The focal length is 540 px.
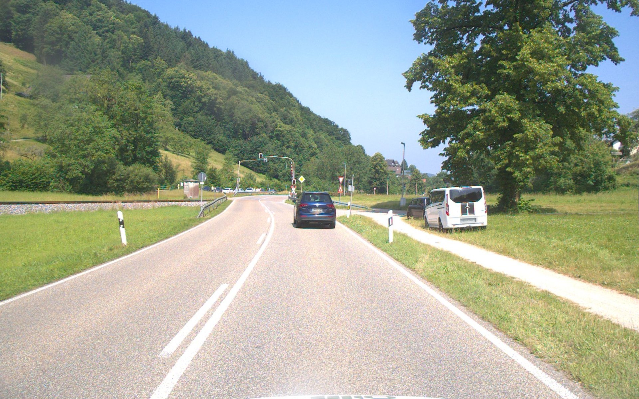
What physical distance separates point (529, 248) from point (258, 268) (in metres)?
8.86

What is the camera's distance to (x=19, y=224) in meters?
26.7

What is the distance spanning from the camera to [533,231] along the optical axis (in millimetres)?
20065

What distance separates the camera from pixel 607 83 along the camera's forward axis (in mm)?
36802

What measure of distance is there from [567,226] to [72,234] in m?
20.6

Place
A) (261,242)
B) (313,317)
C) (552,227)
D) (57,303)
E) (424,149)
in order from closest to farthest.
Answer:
1. (313,317)
2. (57,303)
3. (261,242)
4. (552,227)
5. (424,149)

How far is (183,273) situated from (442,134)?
92.5ft

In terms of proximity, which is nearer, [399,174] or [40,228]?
[40,228]

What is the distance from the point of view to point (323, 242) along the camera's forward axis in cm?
1785

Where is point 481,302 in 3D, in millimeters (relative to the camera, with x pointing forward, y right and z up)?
(7799, 2273, -1475)

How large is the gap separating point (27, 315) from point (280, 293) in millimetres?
3550

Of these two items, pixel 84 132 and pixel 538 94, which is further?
pixel 84 132

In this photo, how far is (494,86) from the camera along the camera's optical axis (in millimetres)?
34554

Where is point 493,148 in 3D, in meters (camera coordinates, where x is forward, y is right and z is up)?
(36.57, 11.46, 3.11)

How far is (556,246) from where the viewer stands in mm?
14878

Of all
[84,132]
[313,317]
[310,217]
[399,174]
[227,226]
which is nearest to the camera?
[313,317]

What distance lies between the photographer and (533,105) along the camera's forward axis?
3837 cm

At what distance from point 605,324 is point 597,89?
3000cm

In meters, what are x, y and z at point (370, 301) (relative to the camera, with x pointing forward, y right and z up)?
(7.97, 0.68, -1.48)

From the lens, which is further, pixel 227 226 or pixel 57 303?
pixel 227 226

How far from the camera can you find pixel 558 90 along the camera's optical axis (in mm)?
35161

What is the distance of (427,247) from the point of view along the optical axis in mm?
15446

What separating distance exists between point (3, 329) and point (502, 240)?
15.1 meters
